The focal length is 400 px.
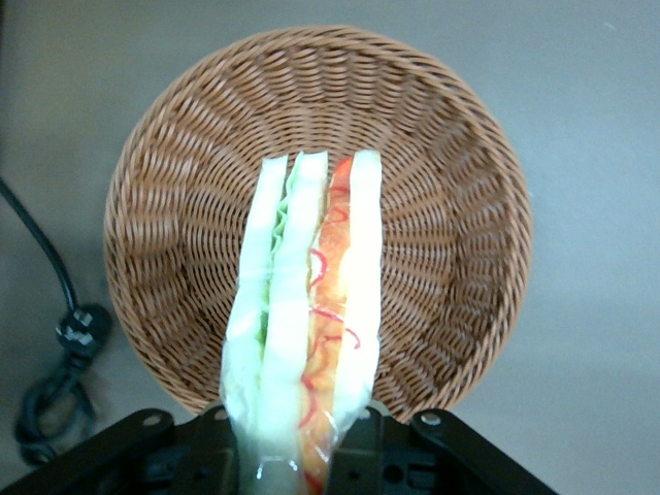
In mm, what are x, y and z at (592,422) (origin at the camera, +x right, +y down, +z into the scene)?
(222, 145, 341)

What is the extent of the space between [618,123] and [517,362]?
210 millimetres

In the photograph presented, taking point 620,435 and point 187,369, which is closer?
point 187,369

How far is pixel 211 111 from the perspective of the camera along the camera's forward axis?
0.938ft

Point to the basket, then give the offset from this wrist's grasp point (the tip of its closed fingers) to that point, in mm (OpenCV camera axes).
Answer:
(454,236), offset (106, -65, 147)

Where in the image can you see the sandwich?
(310, 309)

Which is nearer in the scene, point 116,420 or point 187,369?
point 187,369

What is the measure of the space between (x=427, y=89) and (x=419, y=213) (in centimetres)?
8.9

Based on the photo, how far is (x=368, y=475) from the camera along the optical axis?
8.5cm

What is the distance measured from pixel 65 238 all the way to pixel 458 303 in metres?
0.32

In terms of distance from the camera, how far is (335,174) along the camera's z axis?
146 millimetres

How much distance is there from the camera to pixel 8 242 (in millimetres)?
331

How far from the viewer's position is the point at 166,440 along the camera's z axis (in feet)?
0.35

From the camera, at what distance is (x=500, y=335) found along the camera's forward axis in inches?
10.79

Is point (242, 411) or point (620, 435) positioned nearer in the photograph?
point (242, 411)

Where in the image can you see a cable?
[87, 328]

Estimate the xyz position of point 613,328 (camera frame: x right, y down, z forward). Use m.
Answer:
(0.235, 0.063, 0.333)

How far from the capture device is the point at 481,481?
0.291 ft

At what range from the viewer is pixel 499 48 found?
1.028 feet

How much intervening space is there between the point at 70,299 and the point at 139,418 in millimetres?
271
